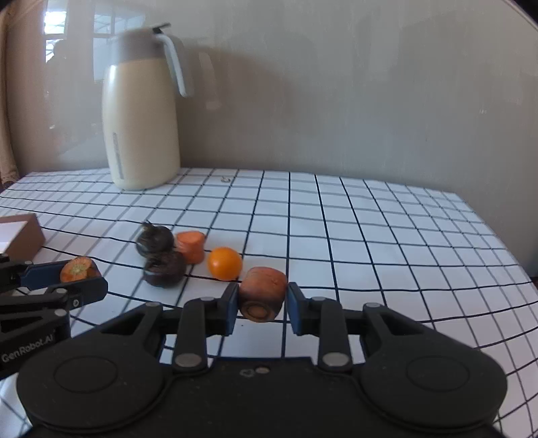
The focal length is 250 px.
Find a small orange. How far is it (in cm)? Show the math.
Position in the image: (225, 263)
Edges: (207, 263), (241, 263)
Span in pixels = 241 − 207 = 34 px
True span ≈ 3.2 cm
Depth = focal length × true span ÷ span in pixels = 250 × 3.2 ÷ 34 = 23.5 cm
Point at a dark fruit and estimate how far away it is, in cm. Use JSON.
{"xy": [155, 239], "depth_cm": 24.5}
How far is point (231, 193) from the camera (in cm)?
38.5
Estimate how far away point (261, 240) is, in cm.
29.2
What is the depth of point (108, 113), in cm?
31.8
